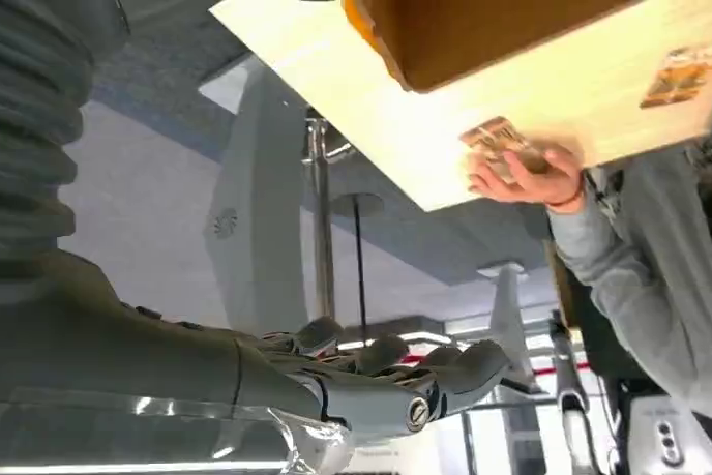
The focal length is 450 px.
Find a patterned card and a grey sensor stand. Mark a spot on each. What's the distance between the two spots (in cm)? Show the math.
Patterned card: pixel (492, 138), depth ~ 49.9 cm
Grey sensor stand: pixel (253, 234), depth ~ 116.5 cm
Offset in the image plane ~ 45.1 cm
Depth offset = 116.5 - 49.9 = 66.6 cm
Distance = sqrt(offset in the image plane**2 + depth offset**2) = sqrt(45.1**2 + 66.6**2) = 80.4 cm
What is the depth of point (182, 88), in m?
1.43
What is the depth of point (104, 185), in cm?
193.8
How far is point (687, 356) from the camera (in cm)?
61.2
